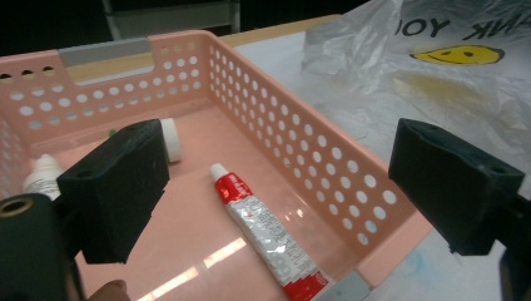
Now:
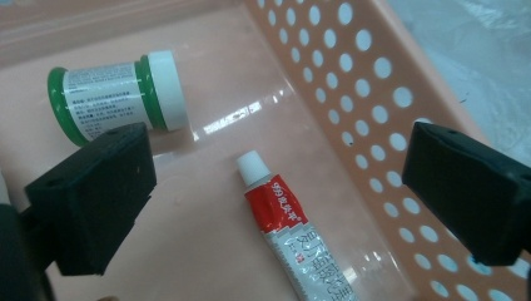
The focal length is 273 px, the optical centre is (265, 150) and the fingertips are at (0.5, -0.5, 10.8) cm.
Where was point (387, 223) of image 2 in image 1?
[307, 193]
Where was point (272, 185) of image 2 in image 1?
[229, 176]
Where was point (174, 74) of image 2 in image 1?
[173, 125]
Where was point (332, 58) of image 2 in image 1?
[269, 120]
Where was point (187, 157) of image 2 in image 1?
[181, 177]
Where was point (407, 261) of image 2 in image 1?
[322, 211]
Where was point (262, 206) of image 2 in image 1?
[224, 189]
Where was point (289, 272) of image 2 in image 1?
[242, 224]
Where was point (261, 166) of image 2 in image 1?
[223, 169]
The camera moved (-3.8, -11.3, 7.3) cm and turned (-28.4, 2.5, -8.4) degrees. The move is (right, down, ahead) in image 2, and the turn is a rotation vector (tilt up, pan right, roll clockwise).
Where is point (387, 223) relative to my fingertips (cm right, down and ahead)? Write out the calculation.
In image 1: (307, 193)
Lens distortion: small
Without the rotation = (307, 193) rotated by (28.4, -2.5, 8.4) degrees = (300, 59)
Parallax in y = 59 - 223 = -164 px
Pixels from centre = 59 - 150 = -91 px
Depth = (focal length * move down - pixels from centre * move ahead) / parallax = (273 * (-11.3) - (-91) * 7.3) / (-164) = (-3084.9 - (-664.3)) / (-164) = -2420.6 / (-164) = 14.8 cm
Right of the camera = (x - centre x) * depth / focal length = (387 - 265) * 14.8 / 273 = 6.6 cm
Down from the camera = (y - centre y) * depth / focal length = (223 - 150) * 14.8 / 273 = 4.0 cm
Offset = (right, down, depth) - fingertips = (6.6, 4.0, 14.8) - (0.5, -0.5, 10.8) = (6.1, 4.5, 4.0) cm
If I closed now, would that point be between the fingertips? no
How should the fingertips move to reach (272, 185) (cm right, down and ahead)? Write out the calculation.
In image 1: (229, 176)
Lens distortion: small
Without the rotation = (229, 176) rotated by (28.4, -2.5, 8.4) degrees = (220, 27)
Parallax in y = 27 - 185 = -158 px
Pixels from centre = 27 - 150 = -123 px
Depth = (focal length * move down - pixels from centre * move ahead) / parallax = (273 * (-11.3) - (-123) * 7.3) / (-158) = (-3084.9 - (-897.9)) / (-158) = -2187 / (-158) = 13.8 cm
Right of the camera = (x - centre x) * depth / focal length = (272 - 265) * 13.8 / 273 = 0.4 cm
Down from the camera = (y - centre y) * depth / focal length = (185 - 150) * 13.8 / 273 = 1.8 cm
Offset = (right, down, depth) - fingertips = (0.4, 1.8, 13.8) - (0.5, -0.5, 10.8) = (-0.1, 2.3, 3.0) cm
If I closed now, would that point be between the fingertips? no
